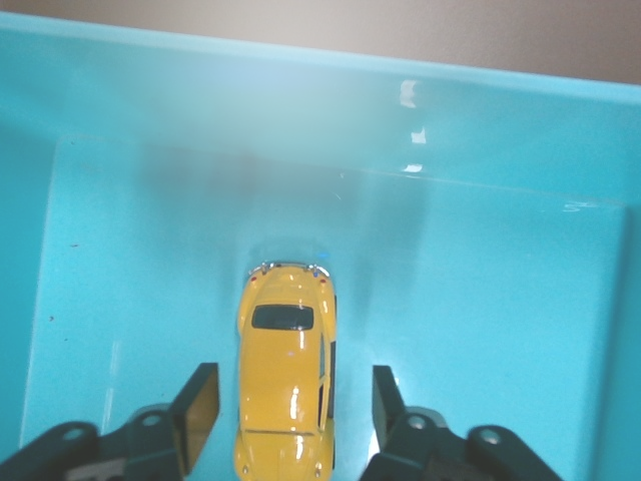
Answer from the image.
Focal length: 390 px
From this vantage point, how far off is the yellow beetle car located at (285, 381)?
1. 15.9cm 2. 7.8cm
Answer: 1. 15.9cm
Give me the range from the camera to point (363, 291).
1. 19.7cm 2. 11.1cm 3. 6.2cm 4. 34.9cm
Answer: 1. 19.7cm
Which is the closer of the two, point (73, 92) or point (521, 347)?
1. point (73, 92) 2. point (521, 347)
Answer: 1. point (73, 92)
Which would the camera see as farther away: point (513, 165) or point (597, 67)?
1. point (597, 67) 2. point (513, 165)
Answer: 1. point (597, 67)
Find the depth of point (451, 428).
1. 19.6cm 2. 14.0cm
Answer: 1. 19.6cm
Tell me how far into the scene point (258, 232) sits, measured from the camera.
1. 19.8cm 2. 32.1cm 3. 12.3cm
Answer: 1. 19.8cm
